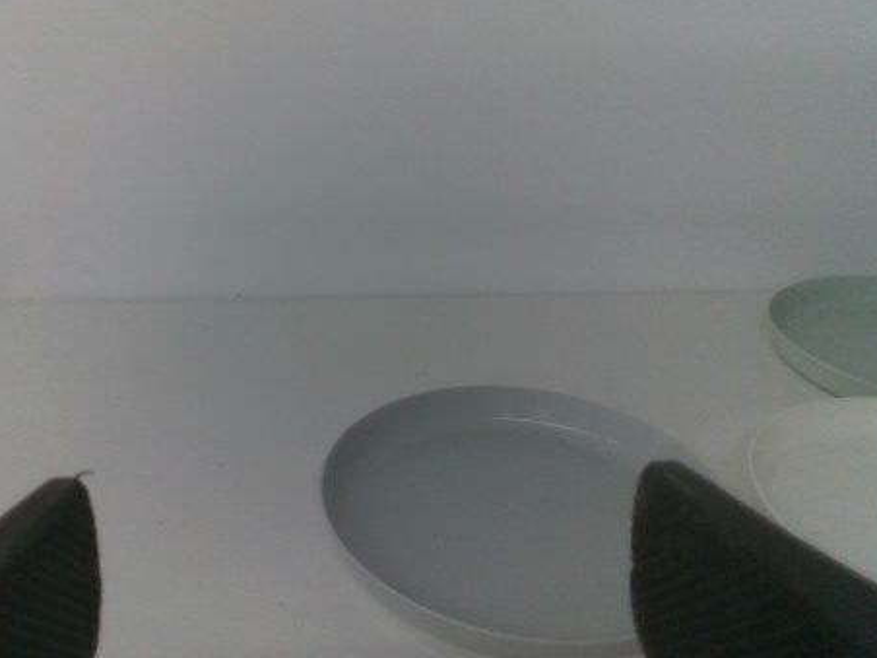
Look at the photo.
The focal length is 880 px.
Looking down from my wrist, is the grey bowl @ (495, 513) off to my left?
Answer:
no
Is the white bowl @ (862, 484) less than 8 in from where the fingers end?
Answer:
no
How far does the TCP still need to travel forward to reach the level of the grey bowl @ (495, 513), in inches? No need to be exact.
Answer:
9 in
